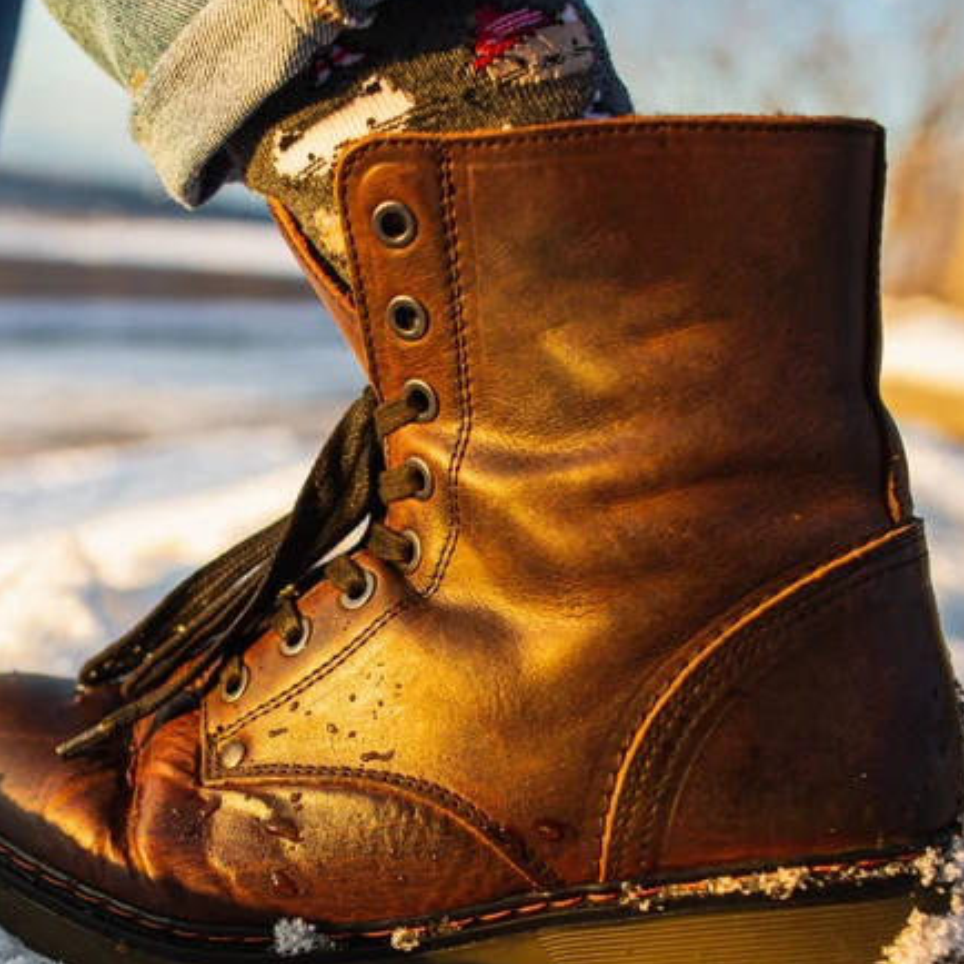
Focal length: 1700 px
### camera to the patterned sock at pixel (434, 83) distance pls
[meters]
about 0.485 m

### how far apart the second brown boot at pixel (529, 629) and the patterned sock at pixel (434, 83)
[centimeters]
about 16.0 cm

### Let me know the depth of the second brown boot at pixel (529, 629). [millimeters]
about 504 mm

